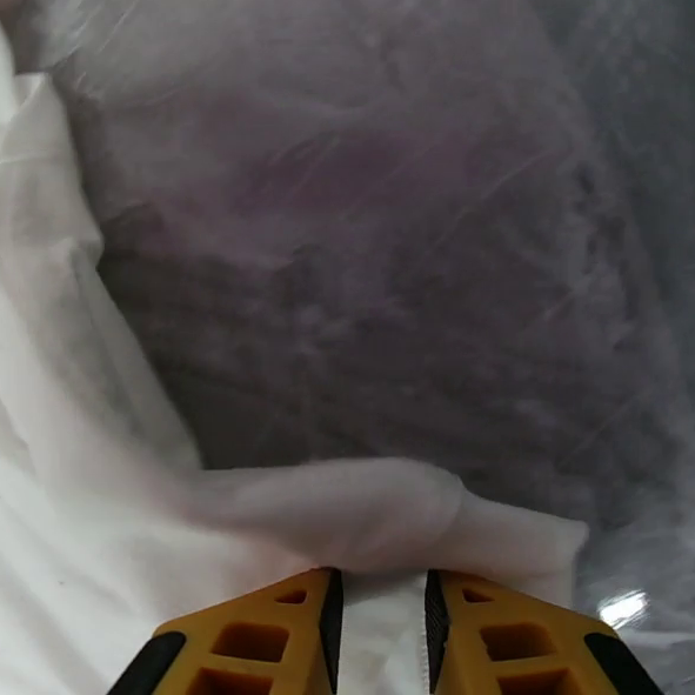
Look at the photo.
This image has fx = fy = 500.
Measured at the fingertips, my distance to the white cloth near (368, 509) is 0.018 m.
